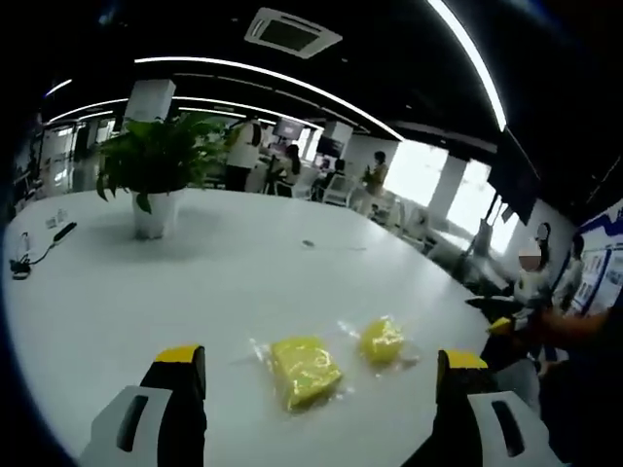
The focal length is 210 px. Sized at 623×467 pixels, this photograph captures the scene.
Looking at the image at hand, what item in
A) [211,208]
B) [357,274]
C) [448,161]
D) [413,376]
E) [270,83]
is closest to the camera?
[413,376]

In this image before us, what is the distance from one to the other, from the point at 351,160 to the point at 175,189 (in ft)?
21.150

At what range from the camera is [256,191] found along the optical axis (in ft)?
9.879

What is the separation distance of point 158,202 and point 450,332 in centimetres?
80.8

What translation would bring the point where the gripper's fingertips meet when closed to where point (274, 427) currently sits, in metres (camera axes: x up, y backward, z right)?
(-0.153, -0.051, -0.053)

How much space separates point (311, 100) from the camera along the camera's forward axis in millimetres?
4339

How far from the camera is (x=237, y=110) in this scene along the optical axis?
4.753 metres

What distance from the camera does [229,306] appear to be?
327 mm

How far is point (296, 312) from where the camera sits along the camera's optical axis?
376 millimetres

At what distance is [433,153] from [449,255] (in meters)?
3.555

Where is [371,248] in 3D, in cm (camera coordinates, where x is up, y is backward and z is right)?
(2.6, -83.1, 20.2)

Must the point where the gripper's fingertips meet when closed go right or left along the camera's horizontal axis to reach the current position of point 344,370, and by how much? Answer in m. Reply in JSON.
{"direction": "right", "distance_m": 0.037}

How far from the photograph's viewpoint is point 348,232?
930mm

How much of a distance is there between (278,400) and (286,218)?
70.9cm

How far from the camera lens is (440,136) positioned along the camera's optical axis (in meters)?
3.694

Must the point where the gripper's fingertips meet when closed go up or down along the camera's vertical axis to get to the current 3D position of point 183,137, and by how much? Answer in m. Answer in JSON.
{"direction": "up", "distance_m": 0.309}

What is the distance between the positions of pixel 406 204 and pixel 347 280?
15.825ft

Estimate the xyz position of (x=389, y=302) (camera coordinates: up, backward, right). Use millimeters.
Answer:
(-123, -511, 177)

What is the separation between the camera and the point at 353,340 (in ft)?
1.164

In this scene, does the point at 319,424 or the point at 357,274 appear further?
the point at 357,274

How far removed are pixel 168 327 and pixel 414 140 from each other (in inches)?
233.52

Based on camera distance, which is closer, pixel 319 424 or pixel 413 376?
pixel 319 424

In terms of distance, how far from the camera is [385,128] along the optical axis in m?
4.306

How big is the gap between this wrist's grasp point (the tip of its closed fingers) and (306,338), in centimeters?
16.7

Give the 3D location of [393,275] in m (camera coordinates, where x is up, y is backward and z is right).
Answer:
(-0.071, -0.667, 0.242)

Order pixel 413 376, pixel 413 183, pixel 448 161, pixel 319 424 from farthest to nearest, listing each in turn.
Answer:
1. pixel 413 183
2. pixel 448 161
3. pixel 413 376
4. pixel 319 424
